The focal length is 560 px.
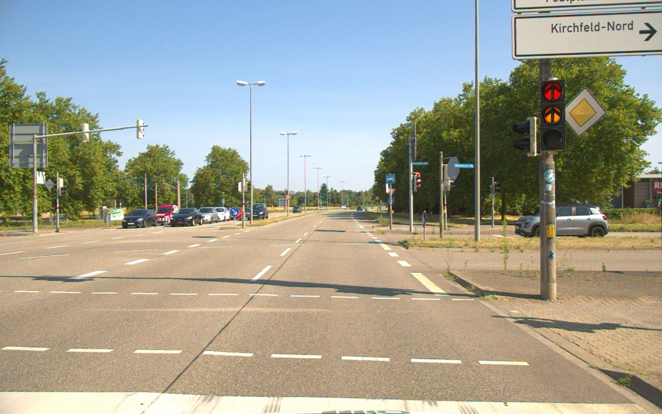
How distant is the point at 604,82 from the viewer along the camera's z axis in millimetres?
44068

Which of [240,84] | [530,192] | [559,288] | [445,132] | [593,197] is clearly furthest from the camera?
[445,132]

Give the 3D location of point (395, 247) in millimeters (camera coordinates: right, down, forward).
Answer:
(2259, 1577, 21211)

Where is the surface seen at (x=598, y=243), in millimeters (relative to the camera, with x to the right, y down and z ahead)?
(9597, 1404, 20399)

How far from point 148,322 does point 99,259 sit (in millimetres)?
9392

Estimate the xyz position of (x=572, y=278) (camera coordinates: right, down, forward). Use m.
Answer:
(5.00, 1.50, 11.78)

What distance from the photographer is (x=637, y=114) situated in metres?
44.9

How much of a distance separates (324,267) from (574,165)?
3704cm

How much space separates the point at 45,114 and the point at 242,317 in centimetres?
6660

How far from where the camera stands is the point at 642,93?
150 feet

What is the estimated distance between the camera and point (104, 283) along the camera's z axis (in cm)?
1088

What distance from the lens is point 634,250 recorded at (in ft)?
63.4

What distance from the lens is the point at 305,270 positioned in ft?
43.8

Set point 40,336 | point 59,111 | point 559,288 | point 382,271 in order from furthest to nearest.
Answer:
point 59,111, point 382,271, point 559,288, point 40,336

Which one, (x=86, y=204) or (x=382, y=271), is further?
(x=86, y=204)

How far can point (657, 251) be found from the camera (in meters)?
19.0

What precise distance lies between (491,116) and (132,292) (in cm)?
4296

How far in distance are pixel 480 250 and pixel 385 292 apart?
10.3 metres

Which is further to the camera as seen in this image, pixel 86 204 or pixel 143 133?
pixel 86 204

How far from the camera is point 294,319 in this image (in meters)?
7.66

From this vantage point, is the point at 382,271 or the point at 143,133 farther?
the point at 143,133

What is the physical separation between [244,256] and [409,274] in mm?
6156

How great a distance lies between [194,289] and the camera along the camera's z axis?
10155 millimetres
